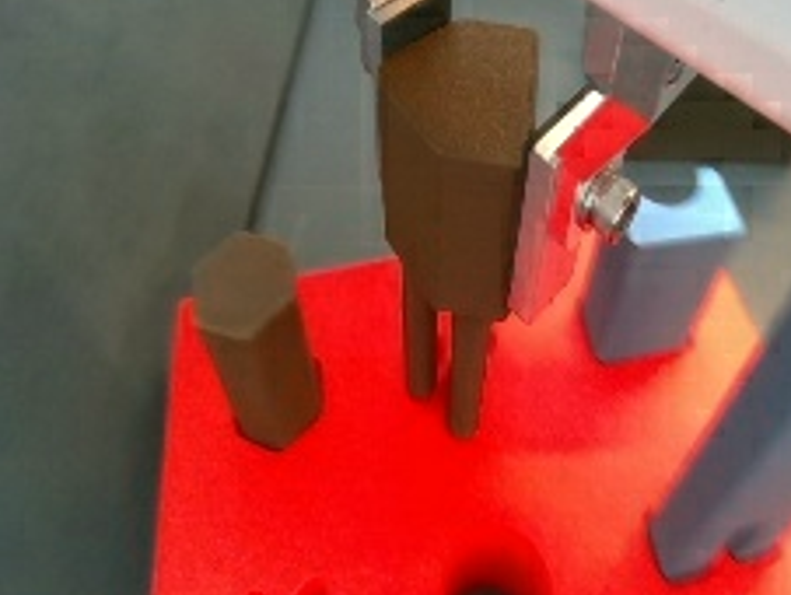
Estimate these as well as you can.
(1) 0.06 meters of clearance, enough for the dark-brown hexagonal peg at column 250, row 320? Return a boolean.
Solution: True
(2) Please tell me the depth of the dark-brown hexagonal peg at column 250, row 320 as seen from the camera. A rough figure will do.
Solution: 6 inches
